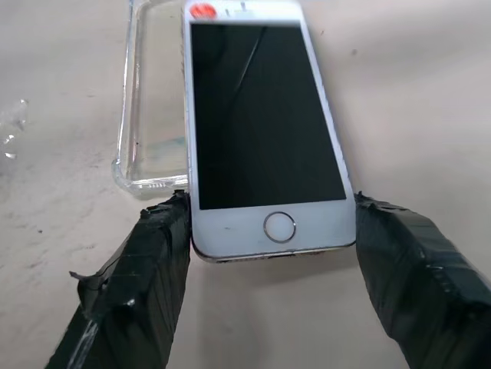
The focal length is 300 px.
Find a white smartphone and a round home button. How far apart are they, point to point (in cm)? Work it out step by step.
White smartphone: pixel (271, 192), depth ≈ 10.4 cm
Round home button: pixel (280, 227), depth ≈ 9.9 cm
Difference in the image plane ≈ 1.1 cm
Depth difference = 10.4 - 9.9 = 0.5 cm
Distance = √(difference in the image plane² + depth difference²) = √(1.1² + 0.5²) = 1.2 cm
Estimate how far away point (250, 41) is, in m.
0.133
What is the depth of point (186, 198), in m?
0.100
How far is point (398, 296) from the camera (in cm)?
6.9
